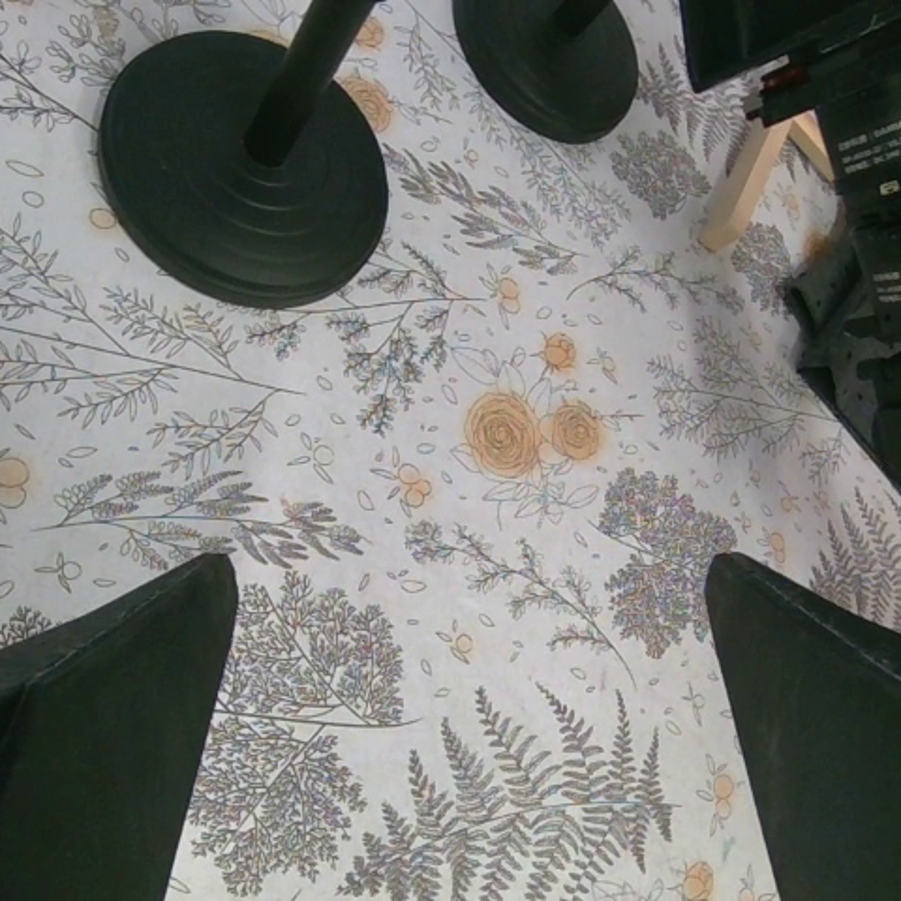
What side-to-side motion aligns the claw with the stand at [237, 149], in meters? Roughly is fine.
Left by 0.09 meters.
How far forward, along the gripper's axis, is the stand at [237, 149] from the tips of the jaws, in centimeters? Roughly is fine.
20 centimeters.
